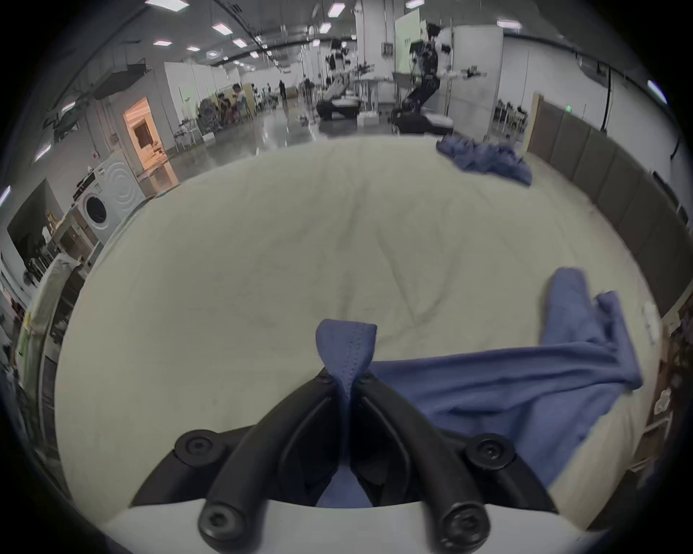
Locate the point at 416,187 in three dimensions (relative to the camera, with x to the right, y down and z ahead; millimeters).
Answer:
(143, -184, 377)

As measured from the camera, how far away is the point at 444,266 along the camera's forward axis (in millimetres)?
250

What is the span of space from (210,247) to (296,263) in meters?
0.17

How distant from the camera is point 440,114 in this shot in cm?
239.5

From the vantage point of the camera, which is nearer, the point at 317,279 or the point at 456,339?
the point at 456,339

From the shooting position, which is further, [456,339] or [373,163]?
[373,163]

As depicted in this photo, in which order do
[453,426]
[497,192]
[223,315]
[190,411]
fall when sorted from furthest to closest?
[497,192]
[223,315]
[190,411]
[453,426]

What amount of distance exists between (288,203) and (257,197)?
0.09m

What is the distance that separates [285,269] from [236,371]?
13.8cm

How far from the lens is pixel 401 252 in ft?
0.88

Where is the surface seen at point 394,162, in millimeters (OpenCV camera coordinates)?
(124, -298, 465)

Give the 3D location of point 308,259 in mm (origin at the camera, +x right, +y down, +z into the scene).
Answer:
(-50, -25, 268)

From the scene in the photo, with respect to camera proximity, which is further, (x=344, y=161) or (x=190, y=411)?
(x=344, y=161)

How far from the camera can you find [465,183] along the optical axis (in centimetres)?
40.1

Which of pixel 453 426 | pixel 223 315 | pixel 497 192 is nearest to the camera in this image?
pixel 453 426

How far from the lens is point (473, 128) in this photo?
1.91 meters

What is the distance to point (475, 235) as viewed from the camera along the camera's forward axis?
28.7cm

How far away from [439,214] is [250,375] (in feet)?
1.19

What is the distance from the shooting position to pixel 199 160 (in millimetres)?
2626

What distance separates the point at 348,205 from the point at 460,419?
0.34m

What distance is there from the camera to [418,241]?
11.05 inches

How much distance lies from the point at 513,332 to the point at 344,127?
326.2cm

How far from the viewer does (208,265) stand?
27.4 centimetres
